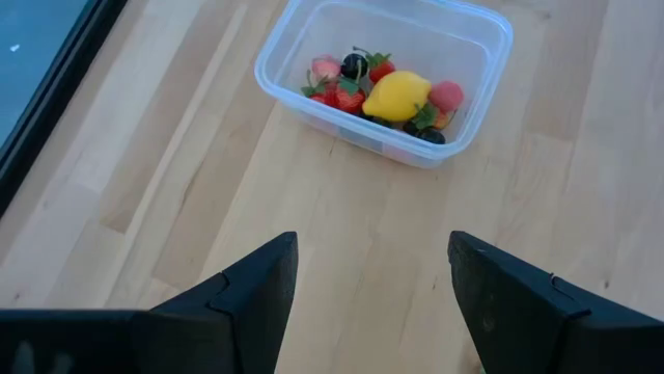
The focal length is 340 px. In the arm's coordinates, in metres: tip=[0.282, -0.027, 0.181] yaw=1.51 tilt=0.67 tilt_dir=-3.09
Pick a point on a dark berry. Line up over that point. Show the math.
Dark berry: pixel (354, 61)
Spot straight below the gripper: (367, 279)
Offset right in the image ≈ -0.007 m
Offset up in the image ≈ 0.200 m
Image right, in the arm's axes = (cos(yaw), sin(yaw)) = (cos(1.51), sin(1.51)) = (0.061, 0.998)
Image up, in the arm's axes = (-sin(yaw), cos(yaw)) = (-0.998, 0.061)
Move = offset right · image right + offset up · image up = -0.007 · (0.061, 0.998) + 0.200 · (-0.998, 0.061) = (-0.200, 0.005) m
Target = tip + move = (0.282, -0.027) + (-0.200, 0.005) = (0.082, -0.022) m
Distance to move = √((-0.200)² + 0.005²) = 0.200 m
Lined up before moving (within 0.02 m)? 0.200 ≥ 0.02, so no
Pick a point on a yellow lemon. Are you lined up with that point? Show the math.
Yellow lemon: pixel (399, 92)
Spot straight below the gripper: (367, 279)
Offset right in the image ≈ 0.033 m
Offset up in the image ≈ 0.155 m
Image right, in the arm's axes = (cos(yaw), sin(yaw)) = (cos(1.51), sin(1.51)) = (0.061, 0.998)
Image up, in the arm's axes = (-sin(yaw), cos(yaw)) = (-0.998, 0.061)
Move = offset right · image right + offset up · image up = 0.033 · (0.061, 0.998) + 0.155 · (-0.998, 0.061) = (-0.153, 0.042) m
Target = tip + move = (0.282, -0.027) + (-0.153, 0.042) = (0.129, 0.015) m
Distance to move = √((-0.153)² + 0.042²) = 0.159 m
Lined up (within 0.02 m)? 0.159 ≥ 0.02, so no
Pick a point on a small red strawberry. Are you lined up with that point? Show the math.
Small red strawberry: pixel (381, 67)
Spot straight below the gripper: (367, 279)
Offset right in the image ≈ 0.019 m
Offset up in the image ≈ 0.197 m
Image right, in the arm's axes = (cos(yaw), sin(yaw)) = (cos(1.51), sin(1.51)) = (0.061, 0.998)
Image up, in the arm's axes = (-sin(yaw), cos(yaw)) = (-0.998, 0.061)
Move = offset right · image right + offset up · image up = 0.019 · (0.061, 0.998) + 0.197 · (-0.998, 0.061) = (-0.195, 0.031) m
Target = tip + move = (0.282, -0.027) + (-0.195, 0.031) = (0.087, 0.004) m
Distance to move = √((-0.195)² + 0.031²) = 0.197 m
Lined up (within 0.02 m)? 0.197 ≥ 0.02, so no
